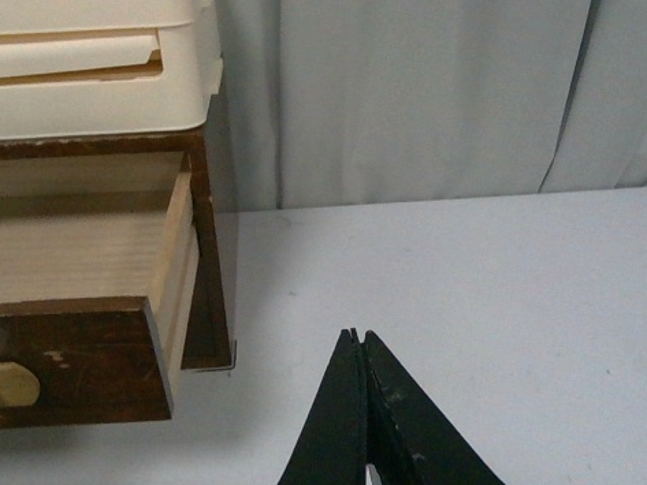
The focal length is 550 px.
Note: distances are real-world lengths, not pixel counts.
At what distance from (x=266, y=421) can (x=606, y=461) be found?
0.255 meters

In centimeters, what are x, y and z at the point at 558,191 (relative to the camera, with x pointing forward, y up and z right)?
(76.5, 7.0, 32.3)

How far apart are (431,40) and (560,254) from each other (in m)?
0.285

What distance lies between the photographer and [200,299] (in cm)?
43.0

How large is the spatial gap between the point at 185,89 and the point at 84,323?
0.177m

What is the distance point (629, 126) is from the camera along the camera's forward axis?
0.694m

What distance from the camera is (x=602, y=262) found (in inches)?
24.68

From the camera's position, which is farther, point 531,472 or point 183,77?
point 531,472

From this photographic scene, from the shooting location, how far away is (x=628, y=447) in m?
0.427

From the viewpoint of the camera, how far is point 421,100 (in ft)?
2.124

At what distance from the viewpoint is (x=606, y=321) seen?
0.545 meters

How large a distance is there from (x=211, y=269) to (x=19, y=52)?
195mm

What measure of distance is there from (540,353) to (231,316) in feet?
0.924

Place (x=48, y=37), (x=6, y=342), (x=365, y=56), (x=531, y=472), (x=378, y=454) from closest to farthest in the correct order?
(x=378, y=454)
(x=6, y=342)
(x=48, y=37)
(x=531, y=472)
(x=365, y=56)

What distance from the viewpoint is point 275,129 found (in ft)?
2.157

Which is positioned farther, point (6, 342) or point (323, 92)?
point (323, 92)

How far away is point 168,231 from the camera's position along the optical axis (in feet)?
1.046

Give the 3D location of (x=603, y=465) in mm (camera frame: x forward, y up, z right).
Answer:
(414, -163, 204)

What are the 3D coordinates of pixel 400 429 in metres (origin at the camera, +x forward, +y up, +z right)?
(0.074, -0.025, 0.010)

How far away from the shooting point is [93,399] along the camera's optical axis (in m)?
0.259

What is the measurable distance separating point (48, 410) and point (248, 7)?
461mm

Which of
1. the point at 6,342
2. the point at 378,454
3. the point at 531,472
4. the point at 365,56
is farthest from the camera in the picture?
the point at 365,56

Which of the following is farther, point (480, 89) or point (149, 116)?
point (480, 89)
